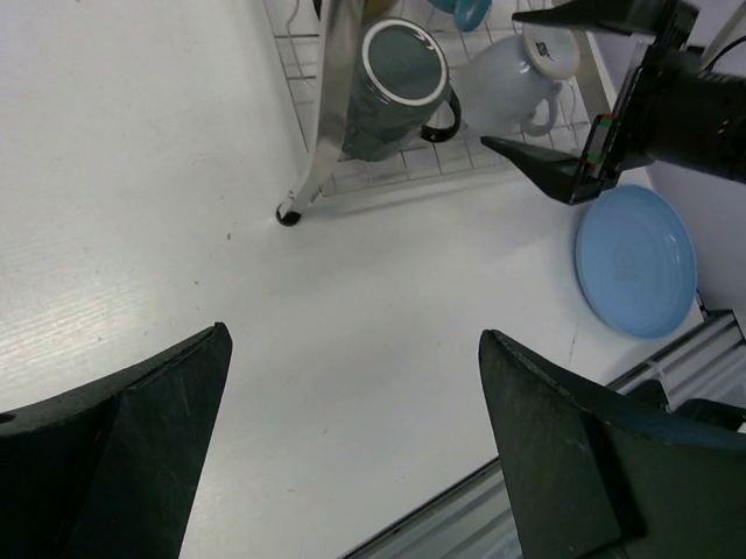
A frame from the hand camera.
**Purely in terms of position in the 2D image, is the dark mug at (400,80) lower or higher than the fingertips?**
Higher.

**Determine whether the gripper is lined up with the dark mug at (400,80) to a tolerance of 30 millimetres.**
No.

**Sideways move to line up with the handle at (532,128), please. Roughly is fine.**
Right: 173 millimetres.

